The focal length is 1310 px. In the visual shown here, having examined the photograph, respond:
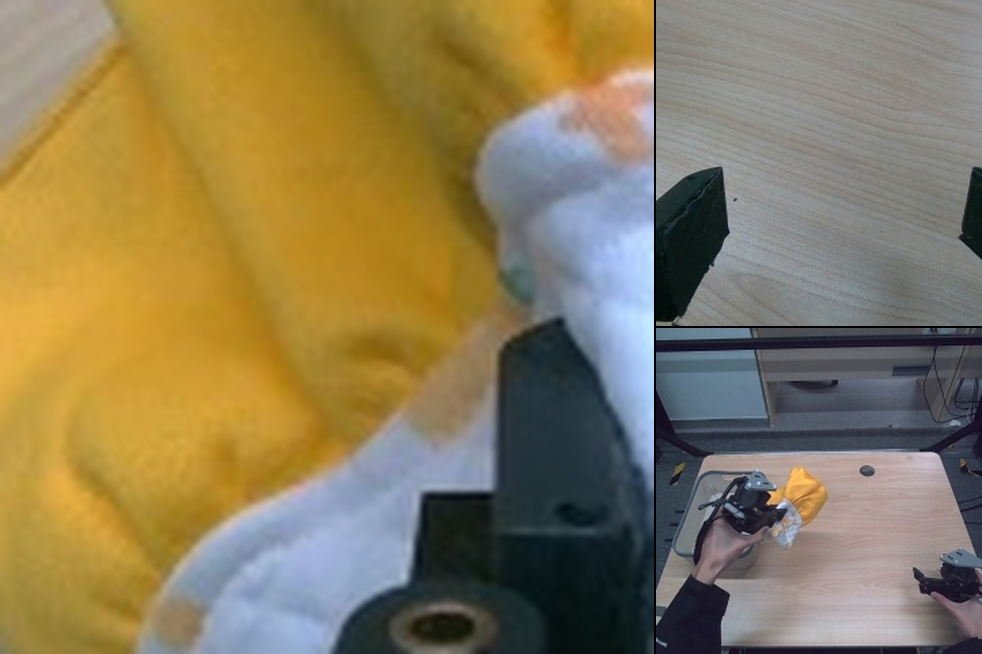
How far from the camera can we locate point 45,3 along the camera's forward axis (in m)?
0.428

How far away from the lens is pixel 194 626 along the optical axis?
0.152 metres

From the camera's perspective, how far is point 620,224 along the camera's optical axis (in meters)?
0.094

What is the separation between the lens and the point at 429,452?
138 mm

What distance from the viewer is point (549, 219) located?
0.098 meters

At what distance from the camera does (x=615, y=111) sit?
0.306 ft

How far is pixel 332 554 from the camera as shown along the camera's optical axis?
0.141 metres

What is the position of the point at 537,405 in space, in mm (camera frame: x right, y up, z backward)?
(15, -6, -92)

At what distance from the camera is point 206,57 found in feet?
0.573

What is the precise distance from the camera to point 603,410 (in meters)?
0.091
